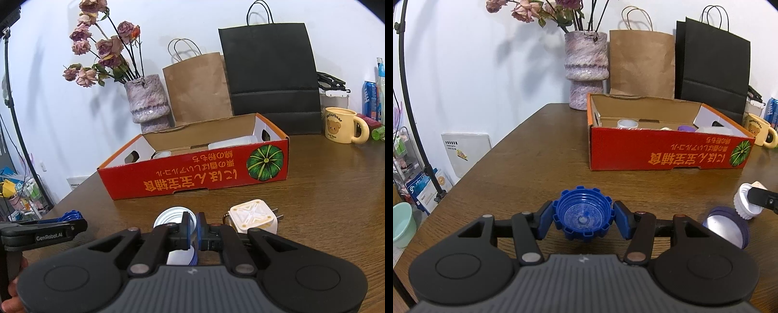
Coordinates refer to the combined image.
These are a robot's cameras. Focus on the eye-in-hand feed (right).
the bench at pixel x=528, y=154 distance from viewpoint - 31 cm
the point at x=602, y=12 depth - 44 cm
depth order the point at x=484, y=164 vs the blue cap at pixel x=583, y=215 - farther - the point at x=484, y=164
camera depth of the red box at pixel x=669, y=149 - 24 cm
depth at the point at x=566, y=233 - 13 cm
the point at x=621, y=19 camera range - 44 cm
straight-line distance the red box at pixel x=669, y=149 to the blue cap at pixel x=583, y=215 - 17 cm
